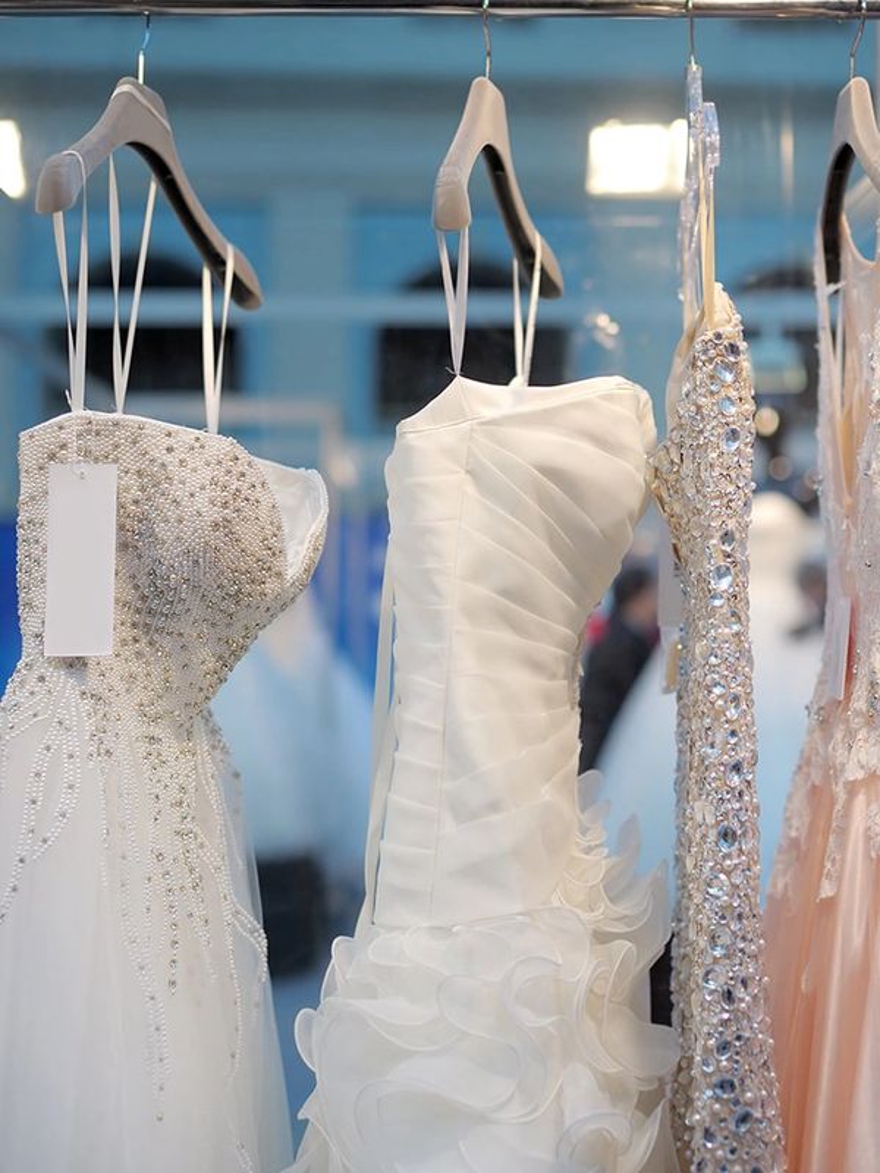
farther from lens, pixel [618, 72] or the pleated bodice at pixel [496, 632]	pixel [618, 72]
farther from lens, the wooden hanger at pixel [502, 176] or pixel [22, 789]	the wooden hanger at pixel [502, 176]
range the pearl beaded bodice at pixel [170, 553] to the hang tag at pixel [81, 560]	0.09m
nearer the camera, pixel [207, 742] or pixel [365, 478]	pixel [207, 742]
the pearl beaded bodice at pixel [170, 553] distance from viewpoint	1.82m
